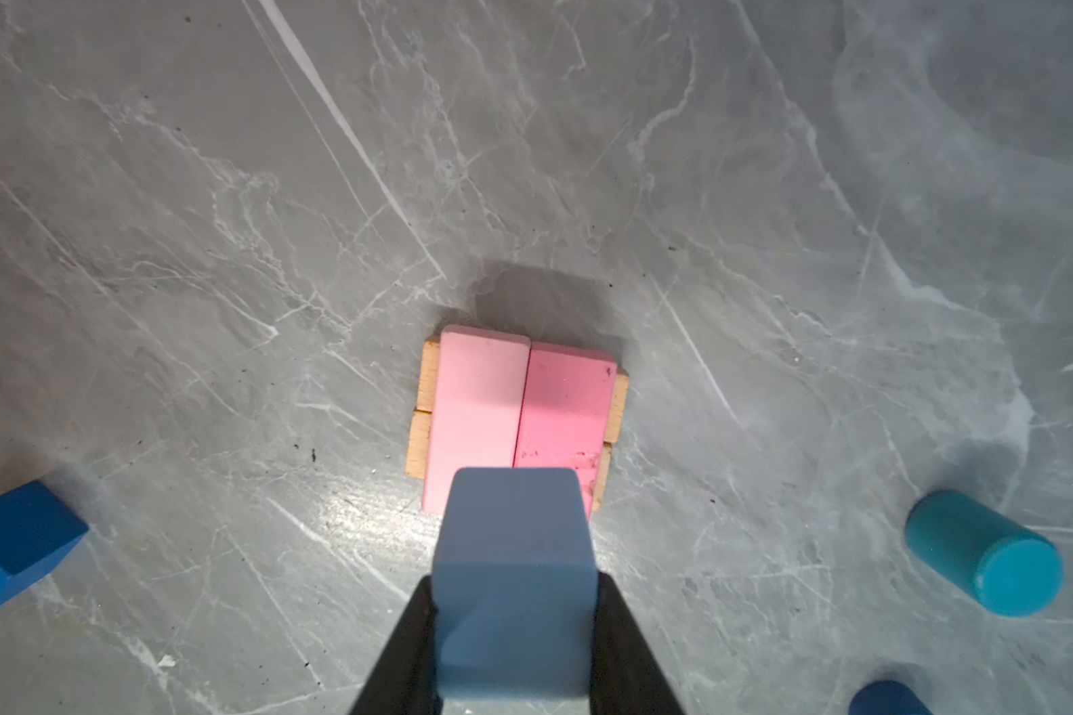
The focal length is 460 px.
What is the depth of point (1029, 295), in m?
0.17
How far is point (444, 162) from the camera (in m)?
0.17
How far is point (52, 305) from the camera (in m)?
0.18
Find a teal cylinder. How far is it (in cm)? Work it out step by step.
Position in the image: (1002, 562)
Opposite edges: (963, 590), (1003, 516)
Size in pixels = sqrt((1003 - 963)**2 + (590 - 516)**2) = 84 px
Real size ~ 2.8 cm
Depth = focal length * real size / size in pixels = 460 * 2.8 / 84 = 15.3 cm
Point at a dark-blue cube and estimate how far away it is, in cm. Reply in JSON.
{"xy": [0, 546], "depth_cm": 16.9}
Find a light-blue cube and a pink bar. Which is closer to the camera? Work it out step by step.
Light-blue cube: at (515, 574), depth ~ 8.1 cm
Pink bar: at (484, 357), depth ~ 14.9 cm
Depths: 8.1 < 14.9
Closer: light-blue cube
